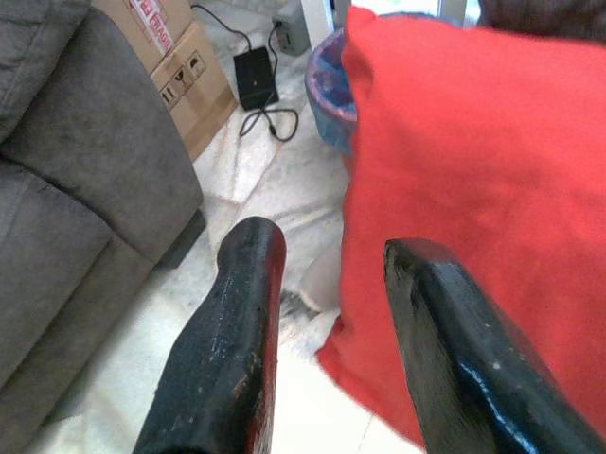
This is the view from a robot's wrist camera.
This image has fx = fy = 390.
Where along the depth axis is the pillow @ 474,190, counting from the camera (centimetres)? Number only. 26.3
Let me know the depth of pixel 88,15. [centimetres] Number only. 46.3
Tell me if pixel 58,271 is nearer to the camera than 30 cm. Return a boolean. false
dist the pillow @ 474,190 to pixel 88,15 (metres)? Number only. 0.488
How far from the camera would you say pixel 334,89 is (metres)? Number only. 0.637
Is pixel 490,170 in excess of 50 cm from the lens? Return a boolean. false
